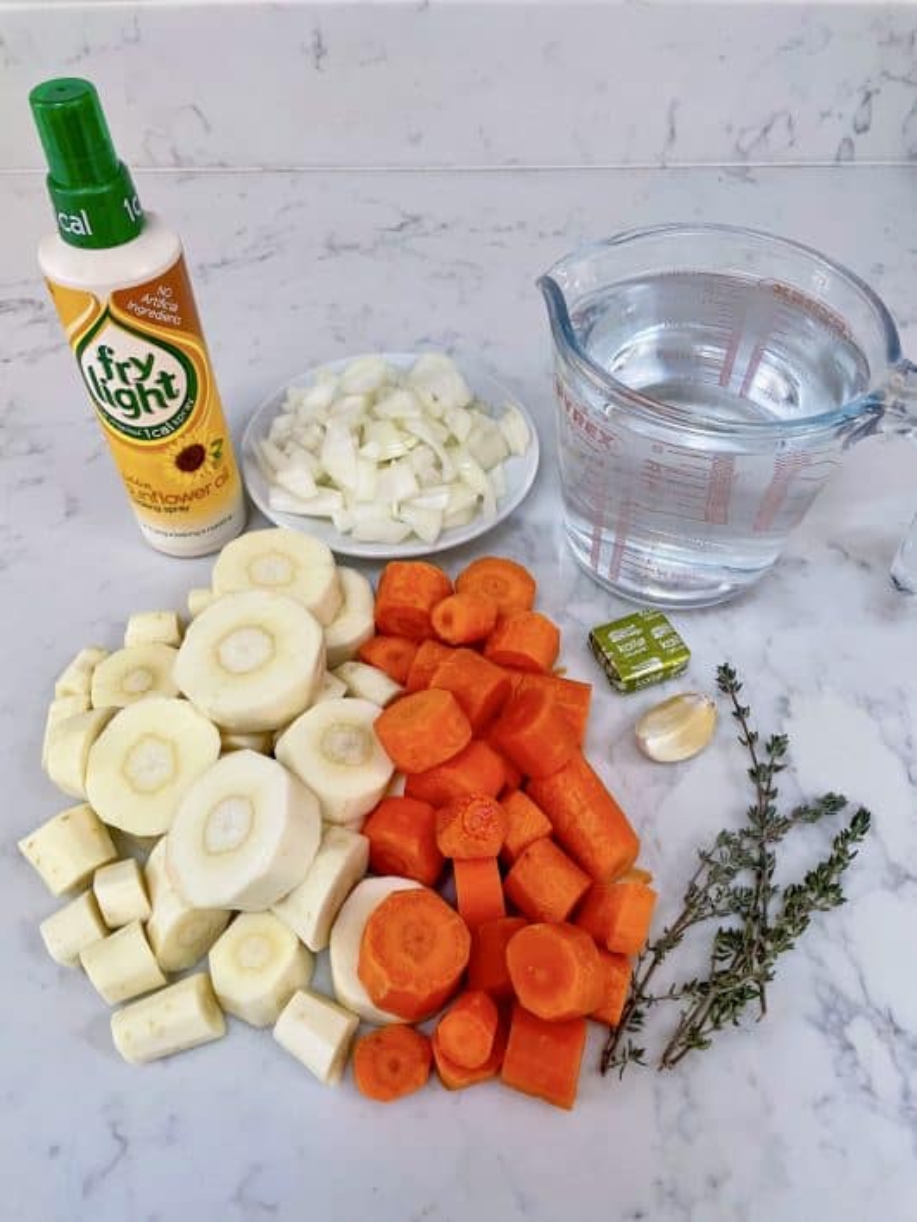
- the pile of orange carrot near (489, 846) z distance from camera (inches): 19.1
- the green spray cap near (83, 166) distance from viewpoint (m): 0.464
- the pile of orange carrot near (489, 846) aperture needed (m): 0.082
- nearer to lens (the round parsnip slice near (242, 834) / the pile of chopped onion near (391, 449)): round parsnip slice
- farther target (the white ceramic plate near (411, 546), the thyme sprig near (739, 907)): white ceramic plate
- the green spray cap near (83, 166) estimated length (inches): 2.0
